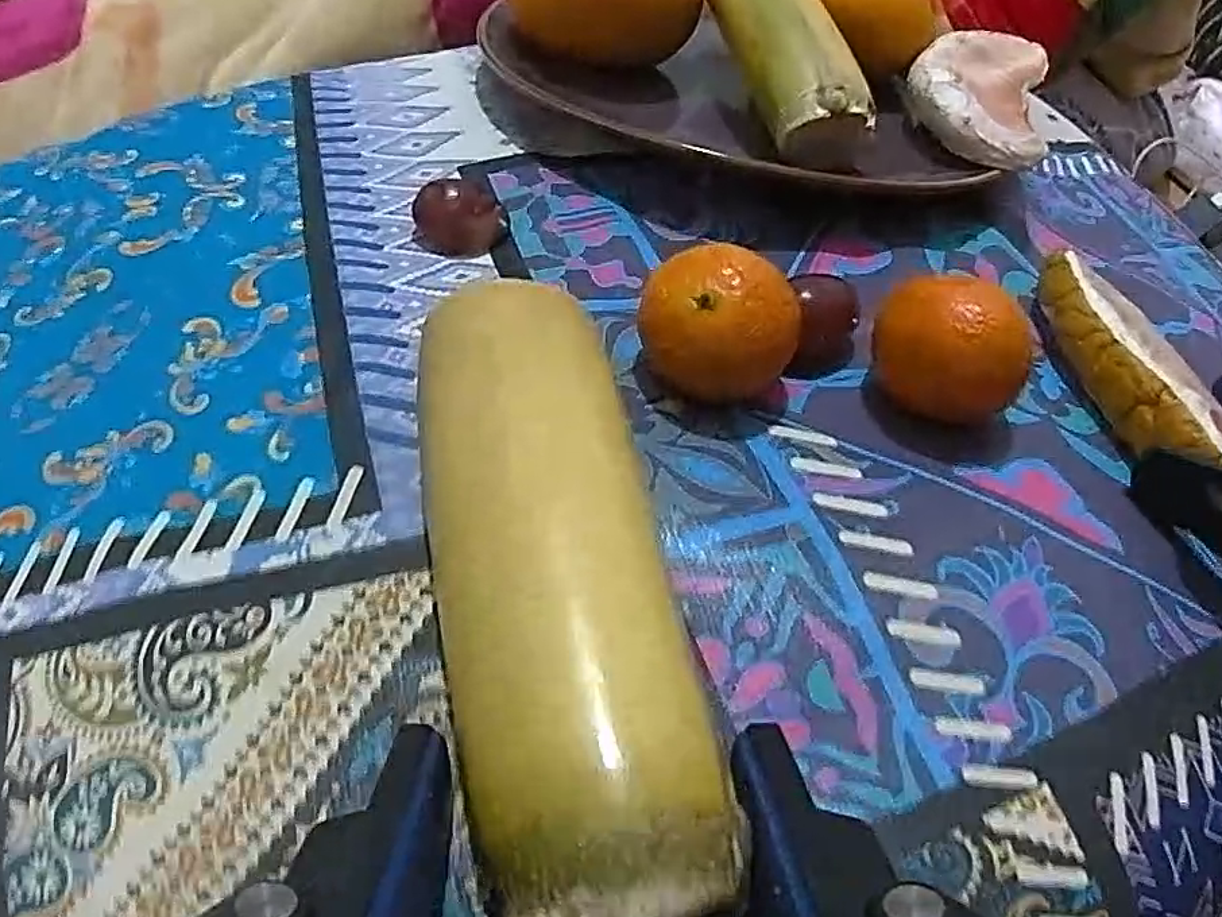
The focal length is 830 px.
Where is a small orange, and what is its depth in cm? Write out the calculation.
Location: (714, 310)
Opposite edges: (660, 264), (776, 379)
Apparent size = √((776 - 660)² + (379 - 264)²) = 163 px
Actual size ≈ 3.3 cm
Distance = focal length × actual size / apparent size = 830 × 3.3 / 163 = 16.8 cm
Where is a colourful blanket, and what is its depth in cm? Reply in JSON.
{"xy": [54, 0], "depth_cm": 35.6}
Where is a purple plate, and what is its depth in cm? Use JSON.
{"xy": [692, 109], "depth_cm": 24.6}
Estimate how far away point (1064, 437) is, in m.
0.179
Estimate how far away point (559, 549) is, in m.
0.116
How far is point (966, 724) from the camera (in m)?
0.133
